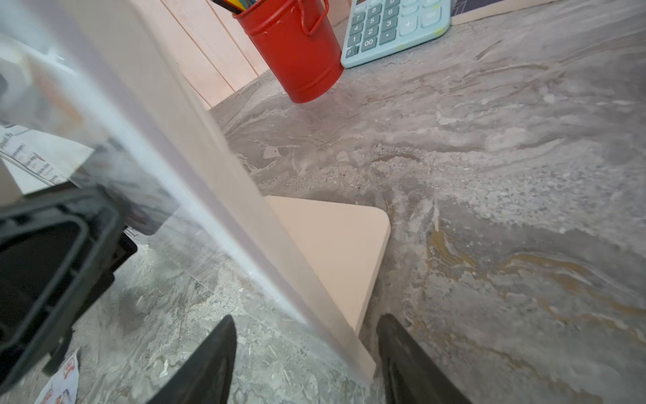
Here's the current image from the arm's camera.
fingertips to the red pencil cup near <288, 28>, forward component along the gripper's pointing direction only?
23.3 centimetres
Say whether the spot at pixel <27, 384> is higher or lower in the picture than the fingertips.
Lower
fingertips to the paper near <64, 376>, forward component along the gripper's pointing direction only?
11.0 centimetres
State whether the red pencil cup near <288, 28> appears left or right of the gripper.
Left
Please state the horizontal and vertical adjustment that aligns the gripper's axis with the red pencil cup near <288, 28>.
Left by 2.6 centimetres / up by 13.3 centimetres
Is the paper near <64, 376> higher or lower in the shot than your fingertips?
Lower
